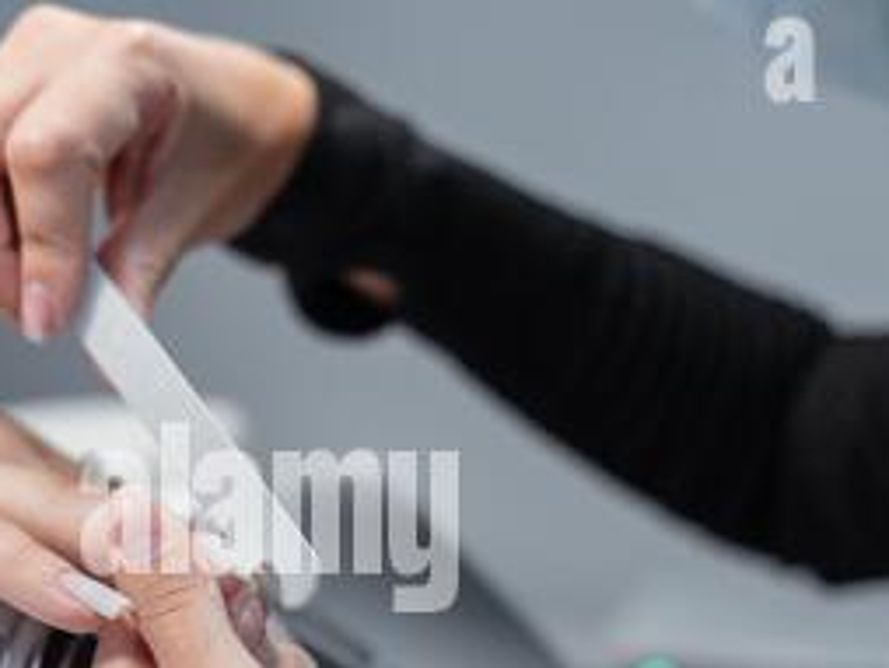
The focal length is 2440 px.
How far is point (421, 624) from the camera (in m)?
0.787
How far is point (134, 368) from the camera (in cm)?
65.1
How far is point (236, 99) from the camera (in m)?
0.771
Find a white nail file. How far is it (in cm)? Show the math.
Location: (204, 442)
Edge pixels: (89, 281), (306, 599)
Size in the image = sqrt((306 - 89)**2 + (599 - 281)**2) = 385 px
Actual size ~ 10.2 cm
Distance from the camera = focal length * actual size / size in the image = 2440 * 10.2 / 385 = 64.6 cm
